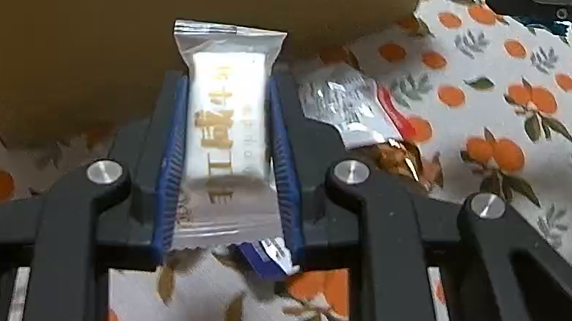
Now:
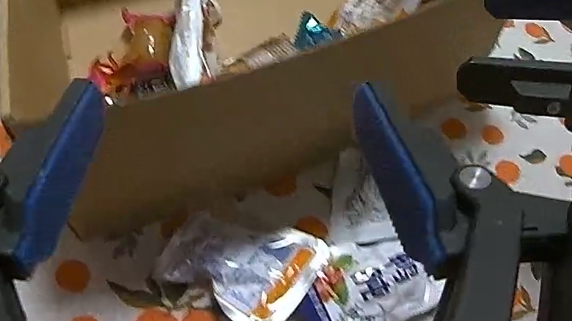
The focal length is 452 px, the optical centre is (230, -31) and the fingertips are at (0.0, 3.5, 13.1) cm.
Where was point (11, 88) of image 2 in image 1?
out of view
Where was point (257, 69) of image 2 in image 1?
out of view
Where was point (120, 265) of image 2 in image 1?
[45, 175]
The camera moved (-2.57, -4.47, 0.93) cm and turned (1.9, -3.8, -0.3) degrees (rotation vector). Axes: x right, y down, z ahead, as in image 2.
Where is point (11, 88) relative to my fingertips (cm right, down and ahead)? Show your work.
Same point in image 1: out of view, so can't triangulate
Estimated depth ≈ 16.0 cm
Right of the camera ≈ -8.7 cm
Down from the camera ≈ 4.7 cm
From the fingertips = (right, down, depth) - fingertips = (-8.7, 4.7, 16.0) - (0.0, 3.5, 13.1) = (-8.7, 1.2, 2.9) cm
Between the fingers? no
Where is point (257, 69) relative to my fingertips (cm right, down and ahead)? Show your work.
Same point in image 1: out of view, so can't triangulate
Estimated depth ≈ 17.2 cm
Right of the camera = (x - centre x) * depth / focal length = (257 - 230) * 17.2 / 452 = 1.0 cm
Down from the camera = (y - centre y) * depth / focal length = (69 - (-31)) * 17.2 / 452 = 3.8 cm
From the fingertips = (right, down, depth) - fingertips = (1.0, 3.8, 17.2) - (0.0, 3.5, 13.1) = (1.0, 0.3, 4.1) cm
Between the fingers? no
